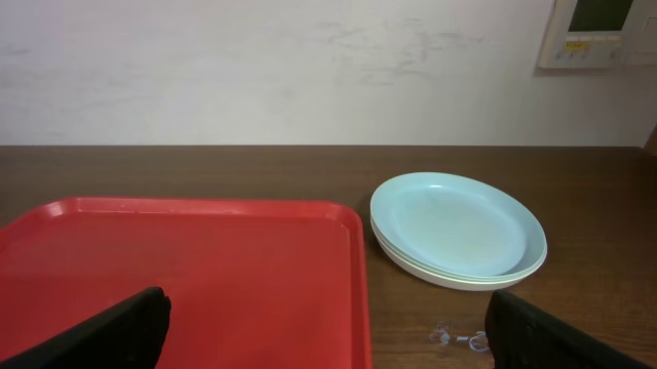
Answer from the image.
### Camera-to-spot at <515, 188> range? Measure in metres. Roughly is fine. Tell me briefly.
About 0.48 m.

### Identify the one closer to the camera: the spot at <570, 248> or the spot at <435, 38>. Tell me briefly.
the spot at <570, 248>

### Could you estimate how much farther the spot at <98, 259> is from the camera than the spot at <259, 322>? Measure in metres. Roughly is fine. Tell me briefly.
Roughly 0.07 m farther from the camera.

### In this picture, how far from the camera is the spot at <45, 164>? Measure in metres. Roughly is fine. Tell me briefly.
Close to 0.57 m.

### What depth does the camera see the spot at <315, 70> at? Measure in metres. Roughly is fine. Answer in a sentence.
That's 0.56 m.

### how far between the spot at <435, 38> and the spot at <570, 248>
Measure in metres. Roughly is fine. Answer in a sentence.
The distance is about 0.35 m.

